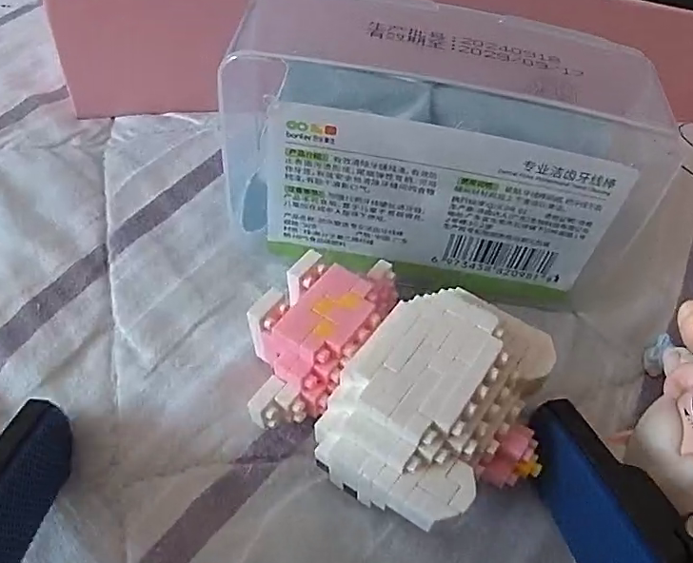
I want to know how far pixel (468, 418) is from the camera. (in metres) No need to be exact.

0.09

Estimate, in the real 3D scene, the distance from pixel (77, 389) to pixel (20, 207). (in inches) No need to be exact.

2

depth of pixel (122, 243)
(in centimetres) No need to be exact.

13

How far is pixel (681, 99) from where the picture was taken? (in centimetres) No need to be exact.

18

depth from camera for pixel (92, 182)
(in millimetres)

145

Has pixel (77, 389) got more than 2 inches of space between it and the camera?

yes

